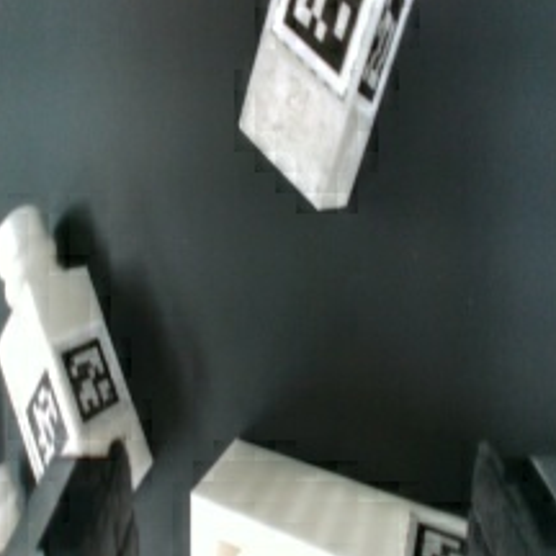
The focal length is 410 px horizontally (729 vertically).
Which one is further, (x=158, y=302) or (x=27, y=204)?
(x=27, y=204)

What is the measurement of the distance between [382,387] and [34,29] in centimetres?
19.4

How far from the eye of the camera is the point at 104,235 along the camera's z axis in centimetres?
19.4

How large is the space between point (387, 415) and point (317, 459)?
1.13 inches

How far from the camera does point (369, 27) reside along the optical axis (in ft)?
0.354

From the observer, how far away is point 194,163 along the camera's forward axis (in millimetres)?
170

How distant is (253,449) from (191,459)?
0.108 feet

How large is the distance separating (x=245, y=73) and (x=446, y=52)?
2.83 inches

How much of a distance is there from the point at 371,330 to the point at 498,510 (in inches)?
2.73

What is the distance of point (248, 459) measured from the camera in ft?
0.518

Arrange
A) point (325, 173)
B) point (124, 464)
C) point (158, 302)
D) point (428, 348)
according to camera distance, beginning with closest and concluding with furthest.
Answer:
point (124, 464)
point (325, 173)
point (428, 348)
point (158, 302)

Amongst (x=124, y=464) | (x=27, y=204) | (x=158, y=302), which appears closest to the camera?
(x=124, y=464)

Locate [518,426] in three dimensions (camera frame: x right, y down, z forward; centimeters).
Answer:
(7.4, 2.6, 12.6)

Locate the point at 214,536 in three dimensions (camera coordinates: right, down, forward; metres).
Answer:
(-0.022, 0.050, 0.140)

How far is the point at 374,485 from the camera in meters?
0.146

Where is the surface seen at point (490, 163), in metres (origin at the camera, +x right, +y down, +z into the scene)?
(0.065, -0.020, 0.124)

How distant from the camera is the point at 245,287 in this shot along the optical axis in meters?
0.163

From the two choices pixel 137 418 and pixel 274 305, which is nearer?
pixel 274 305

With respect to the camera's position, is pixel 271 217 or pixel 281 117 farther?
pixel 271 217

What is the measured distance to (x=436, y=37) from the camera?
0.422 ft

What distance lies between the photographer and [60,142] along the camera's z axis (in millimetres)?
202

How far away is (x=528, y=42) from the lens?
0.119 metres

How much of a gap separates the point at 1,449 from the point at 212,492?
168 millimetres
